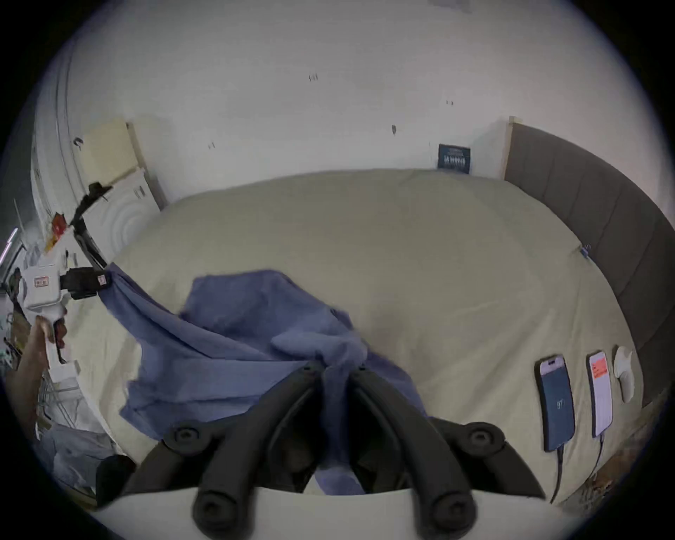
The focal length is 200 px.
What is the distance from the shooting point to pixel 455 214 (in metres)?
0.464

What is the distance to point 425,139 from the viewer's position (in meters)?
0.744

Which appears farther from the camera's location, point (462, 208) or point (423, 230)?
point (462, 208)

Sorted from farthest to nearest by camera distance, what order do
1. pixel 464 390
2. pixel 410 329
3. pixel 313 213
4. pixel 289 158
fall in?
1. pixel 289 158
2. pixel 313 213
3. pixel 410 329
4. pixel 464 390

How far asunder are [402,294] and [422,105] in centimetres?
88.3

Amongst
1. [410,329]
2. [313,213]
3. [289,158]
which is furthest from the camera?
[289,158]

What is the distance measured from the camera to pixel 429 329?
0.849 ft

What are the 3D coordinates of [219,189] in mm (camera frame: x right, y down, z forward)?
(-719, -496, 1019)

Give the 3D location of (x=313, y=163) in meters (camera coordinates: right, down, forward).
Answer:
(-0.120, -0.532, 0.900)

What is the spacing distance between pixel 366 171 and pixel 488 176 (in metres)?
0.670

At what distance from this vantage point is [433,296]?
29.6cm

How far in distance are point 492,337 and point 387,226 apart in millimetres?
321

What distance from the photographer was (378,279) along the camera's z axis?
0.338m

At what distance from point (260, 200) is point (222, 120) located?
0.604 m

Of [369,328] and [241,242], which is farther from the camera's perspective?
[241,242]

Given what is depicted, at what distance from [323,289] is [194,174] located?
1.249m

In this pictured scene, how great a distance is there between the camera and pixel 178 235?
0.603 m

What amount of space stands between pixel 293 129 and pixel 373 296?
89.3cm

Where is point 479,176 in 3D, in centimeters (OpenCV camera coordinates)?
(69.4, -45.9, 74.4)

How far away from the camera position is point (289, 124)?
2.515 ft

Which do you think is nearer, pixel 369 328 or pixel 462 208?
pixel 369 328

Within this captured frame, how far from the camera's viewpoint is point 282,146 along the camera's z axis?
33.21 inches

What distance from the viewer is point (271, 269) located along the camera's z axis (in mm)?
370
